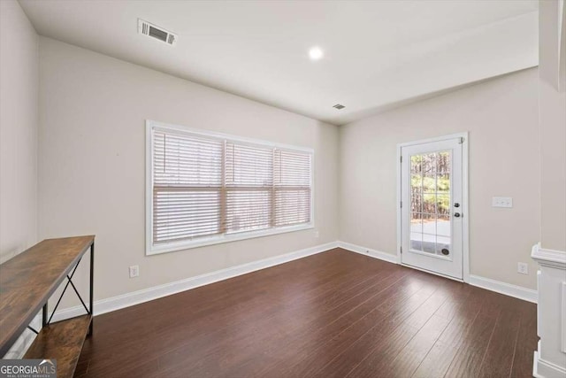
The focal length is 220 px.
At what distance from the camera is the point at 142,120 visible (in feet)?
8.79

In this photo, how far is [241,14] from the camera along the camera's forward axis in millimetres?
1894

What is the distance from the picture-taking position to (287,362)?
5.80 feet

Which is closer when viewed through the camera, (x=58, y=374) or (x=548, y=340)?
(x=58, y=374)

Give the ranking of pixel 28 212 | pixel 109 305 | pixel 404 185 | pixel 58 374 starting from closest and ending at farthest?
pixel 58 374, pixel 28 212, pixel 109 305, pixel 404 185

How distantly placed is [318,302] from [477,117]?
10.8 ft

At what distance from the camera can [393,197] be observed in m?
4.11

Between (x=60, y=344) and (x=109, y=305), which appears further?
(x=109, y=305)

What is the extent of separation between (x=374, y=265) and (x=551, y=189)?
2687mm

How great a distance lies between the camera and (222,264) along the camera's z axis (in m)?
3.32

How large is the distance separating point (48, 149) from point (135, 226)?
1.09 meters

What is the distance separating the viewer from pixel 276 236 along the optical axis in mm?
4016

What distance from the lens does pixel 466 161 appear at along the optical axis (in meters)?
3.21

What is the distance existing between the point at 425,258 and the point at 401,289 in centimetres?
100

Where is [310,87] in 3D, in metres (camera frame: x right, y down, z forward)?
(0.40, -1.46, 3.22)

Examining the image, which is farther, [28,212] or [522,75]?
[522,75]

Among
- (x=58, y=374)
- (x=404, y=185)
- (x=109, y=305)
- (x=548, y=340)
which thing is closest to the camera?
(x=58, y=374)

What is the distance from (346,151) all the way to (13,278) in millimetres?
4926

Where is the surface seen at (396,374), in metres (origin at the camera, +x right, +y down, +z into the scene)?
(0.84, 1.37, 1.65)

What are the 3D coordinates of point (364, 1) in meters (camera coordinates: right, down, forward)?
(0.64, -1.46, 1.75)

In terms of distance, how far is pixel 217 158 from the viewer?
10.8 feet

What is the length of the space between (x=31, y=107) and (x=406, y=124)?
485 centimetres

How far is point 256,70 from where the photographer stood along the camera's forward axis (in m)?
2.77
